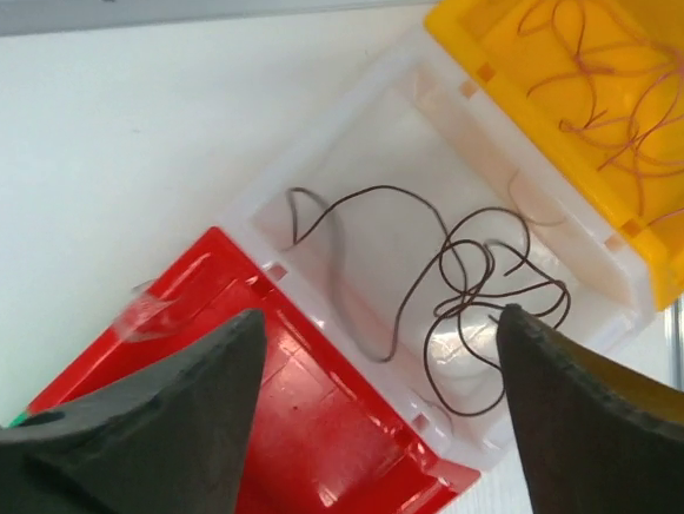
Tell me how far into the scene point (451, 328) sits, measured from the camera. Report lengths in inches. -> Roughly 11.4 inches
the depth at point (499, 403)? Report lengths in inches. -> Roughly 9.8 inches
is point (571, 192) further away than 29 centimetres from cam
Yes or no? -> No
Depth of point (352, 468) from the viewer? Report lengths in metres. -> Roughly 0.297 metres
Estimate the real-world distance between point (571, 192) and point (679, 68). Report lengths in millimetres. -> Roughly 129 millimetres
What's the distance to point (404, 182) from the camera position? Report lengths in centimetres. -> Roughly 29.0 centimetres
